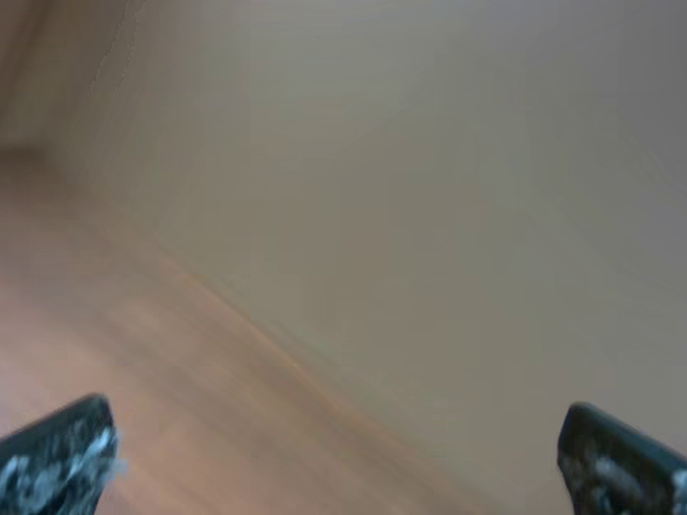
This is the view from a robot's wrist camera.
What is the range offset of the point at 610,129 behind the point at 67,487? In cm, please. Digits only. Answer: 54.1
